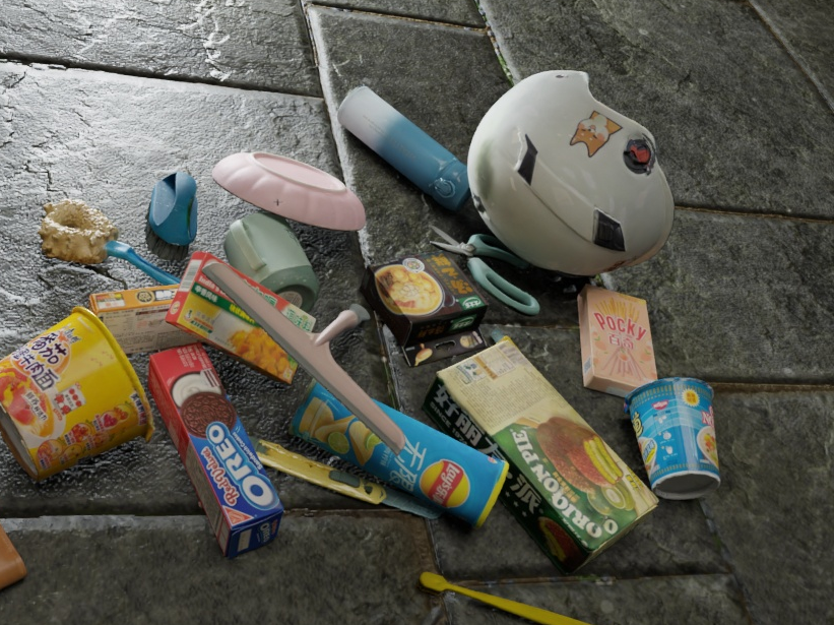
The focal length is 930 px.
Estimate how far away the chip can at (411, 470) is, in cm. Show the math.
Edge pixels: (303, 402), (497, 498)
Real span across the view ≈ 21.5 cm
Span in pixels = √((497 - 303)² + (498 - 402)²) = 216 px
Depth = focal length × real span / span in pixels = 930 × 21.5 / 216 = 92.6 cm
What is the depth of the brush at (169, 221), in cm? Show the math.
Edge pixels: (173, 172), (173, 260)
Real span across the view ≈ 9.9 cm
Span in pixels = 260 - 172 = 88 px
Depth = focal length × real span / span in pixels = 930 × 9.9 / 88 = 104.6 cm
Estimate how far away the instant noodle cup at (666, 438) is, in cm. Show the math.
Edge pixels: (674, 376), (674, 499)
Real span across the view ≈ 13.5 cm
Span in pixels = 499 - 376 = 123 px
Depth = focal length × real span / span in pixels = 930 × 13.5 / 123 = 102.1 cm
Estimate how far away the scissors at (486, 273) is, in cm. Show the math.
Edge pixels: (430, 226), (540, 310)
Real span across the view ≈ 17.2 cm
Span in pixels = √((540 - 430)² + (310 - 226)²) = 138 px
Depth = focal length × real span / span in pixels = 930 × 17.2 / 138 = 115.9 cm
